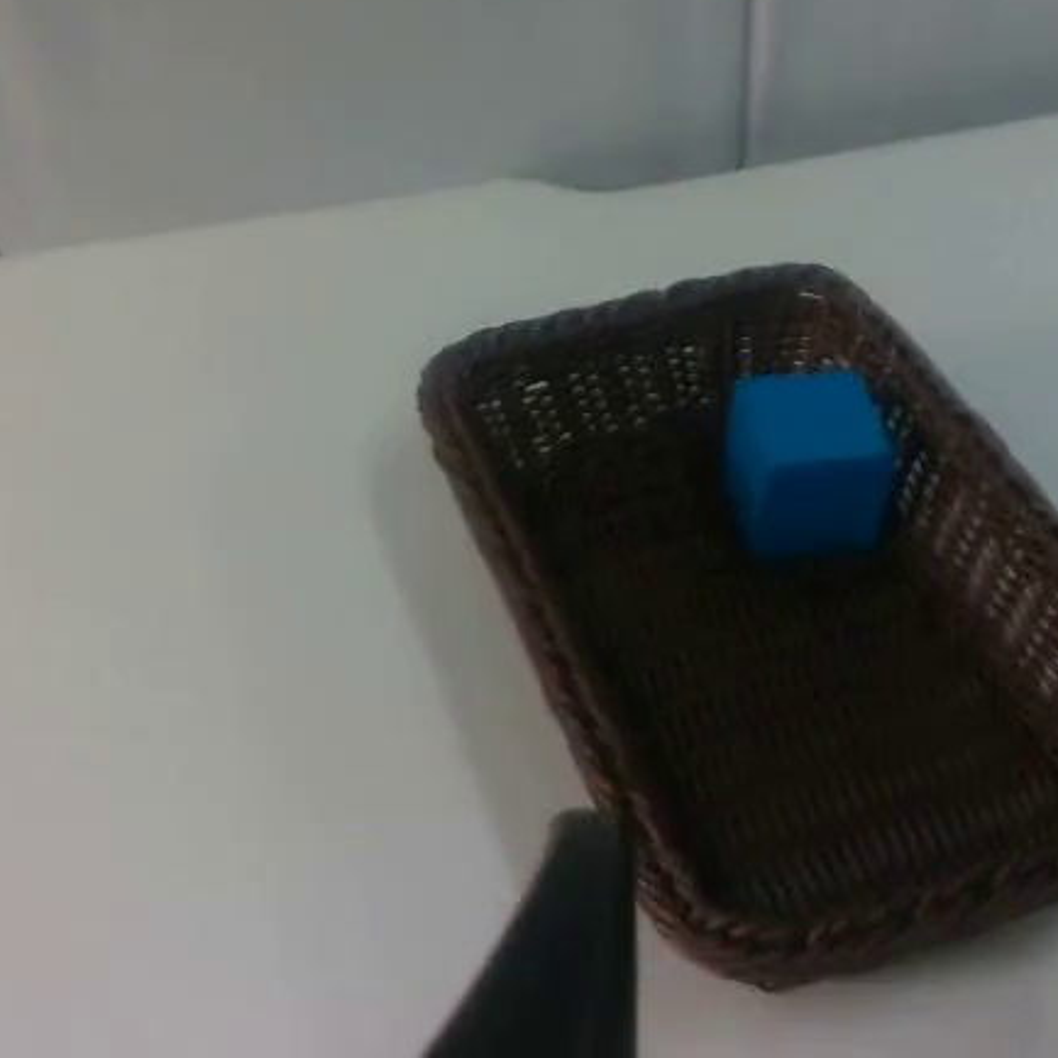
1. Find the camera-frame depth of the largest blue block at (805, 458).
Close to 542 millimetres.
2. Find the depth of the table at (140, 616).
Close to 577 millimetres.
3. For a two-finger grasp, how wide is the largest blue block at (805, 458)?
Around 69 millimetres across.
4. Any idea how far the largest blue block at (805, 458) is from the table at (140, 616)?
Around 260 millimetres.
